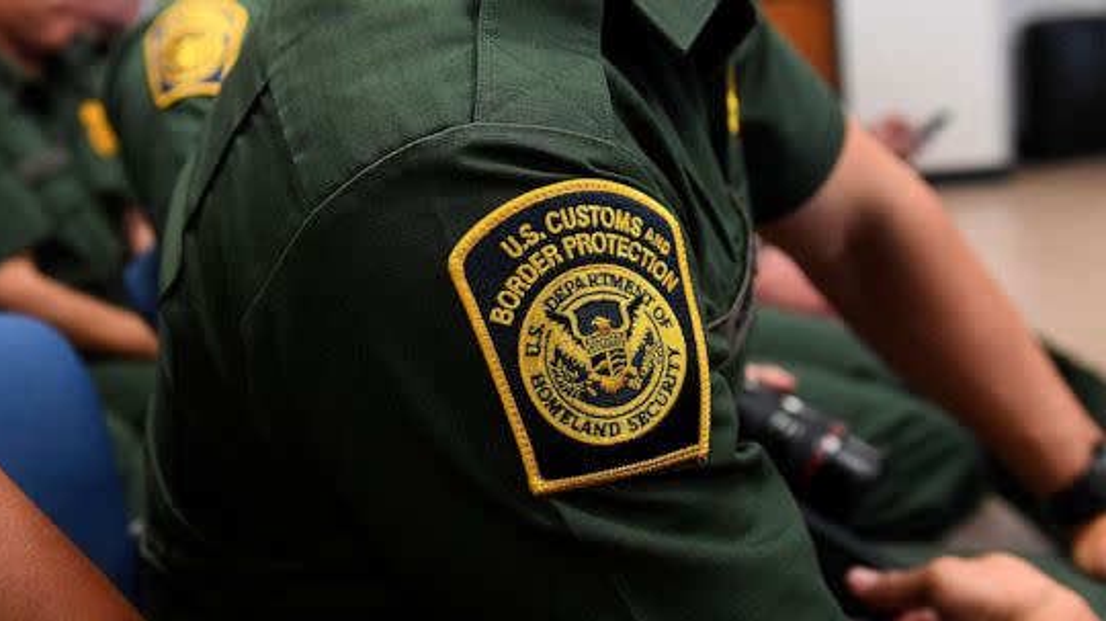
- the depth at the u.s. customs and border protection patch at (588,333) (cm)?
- 56.3 cm
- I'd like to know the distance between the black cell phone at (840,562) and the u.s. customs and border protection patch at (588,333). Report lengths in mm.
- 336 mm
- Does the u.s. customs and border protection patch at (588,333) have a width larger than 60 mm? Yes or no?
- yes
